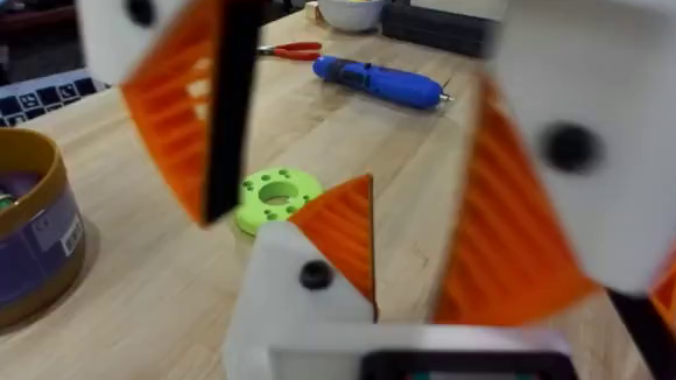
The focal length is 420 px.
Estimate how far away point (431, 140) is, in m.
0.544
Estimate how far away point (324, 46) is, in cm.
80.2
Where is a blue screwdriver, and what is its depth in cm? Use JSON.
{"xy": [379, 81], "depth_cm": 60.6}
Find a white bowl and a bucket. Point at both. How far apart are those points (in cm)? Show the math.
White bowl: at (353, 4), depth ≈ 80.2 cm
Bucket: at (34, 234), depth ≈ 28.7 cm
Gap in the image plane ≈ 41.3 cm
Depth gap = 80.2 − 28.7 = 51.5 cm
Total distance = √(gap in the image plane² + depth gap²) = √(41.3² + 51.5²) = 66.0 cm
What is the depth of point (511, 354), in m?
0.105
